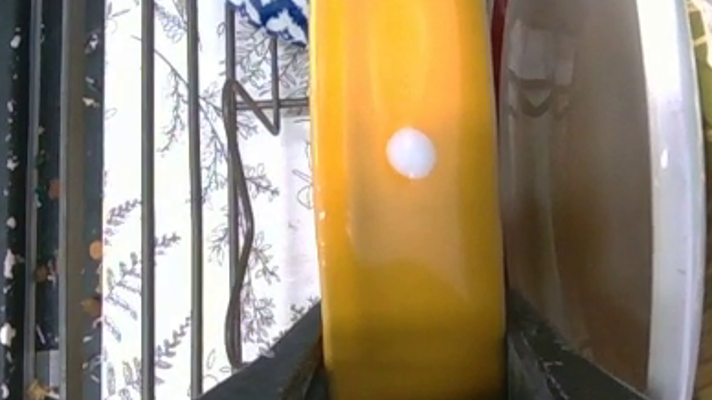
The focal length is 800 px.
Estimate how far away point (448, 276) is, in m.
0.104
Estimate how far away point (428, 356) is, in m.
0.105
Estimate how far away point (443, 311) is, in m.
0.104
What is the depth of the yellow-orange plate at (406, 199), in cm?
10.6
